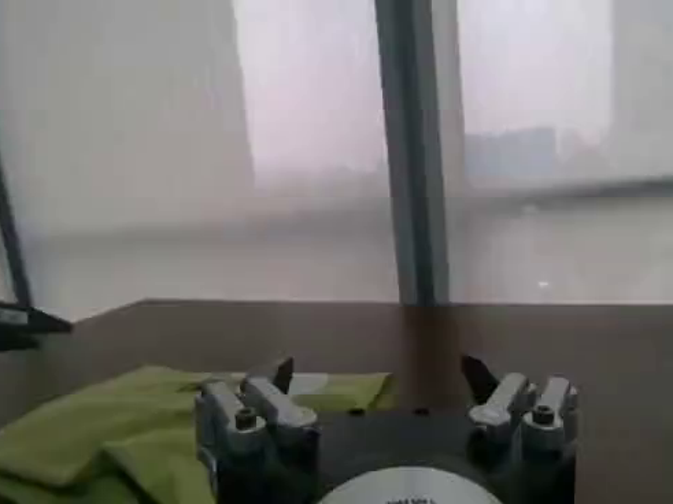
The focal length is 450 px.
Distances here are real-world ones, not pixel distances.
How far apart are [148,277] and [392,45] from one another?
0.633m

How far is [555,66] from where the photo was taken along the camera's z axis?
0.593 metres

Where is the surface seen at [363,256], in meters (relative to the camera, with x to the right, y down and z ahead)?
(0.046, 0.008, 0.738)

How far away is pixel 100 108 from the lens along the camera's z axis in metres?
0.893

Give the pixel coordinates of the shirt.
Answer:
(95,433)

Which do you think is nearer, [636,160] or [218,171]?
[636,160]

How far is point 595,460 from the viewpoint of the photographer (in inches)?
11.25

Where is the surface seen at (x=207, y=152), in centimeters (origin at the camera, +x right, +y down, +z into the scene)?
(-23.2, -17.9, 82.1)

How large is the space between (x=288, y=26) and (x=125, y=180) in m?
0.448

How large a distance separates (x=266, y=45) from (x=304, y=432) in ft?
2.410

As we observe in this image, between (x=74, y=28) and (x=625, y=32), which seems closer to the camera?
(x=625, y=32)

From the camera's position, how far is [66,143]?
3.087ft

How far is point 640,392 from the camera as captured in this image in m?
0.367

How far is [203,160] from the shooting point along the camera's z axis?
2.719 ft

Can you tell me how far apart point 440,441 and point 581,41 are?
0.635m

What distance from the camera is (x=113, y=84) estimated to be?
871 millimetres

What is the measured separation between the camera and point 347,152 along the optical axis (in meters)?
0.719
